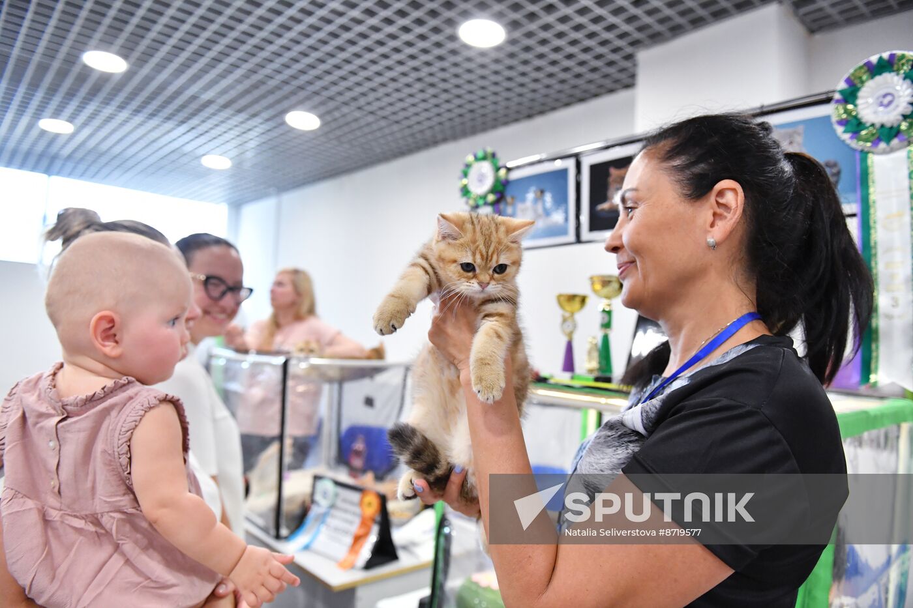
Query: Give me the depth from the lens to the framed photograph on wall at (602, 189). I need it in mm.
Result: Close to 1921 mm.
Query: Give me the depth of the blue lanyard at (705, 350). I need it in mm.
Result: Close to 876 mm.
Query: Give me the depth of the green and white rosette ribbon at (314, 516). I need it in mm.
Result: Close to 1848 mm.
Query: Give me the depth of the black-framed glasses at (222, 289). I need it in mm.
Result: Close to 1417 mm.
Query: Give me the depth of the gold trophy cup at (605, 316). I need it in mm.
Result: Close to 1676 mm.
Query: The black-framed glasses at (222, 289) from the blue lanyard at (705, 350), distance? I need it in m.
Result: It comes to 1.025 m.
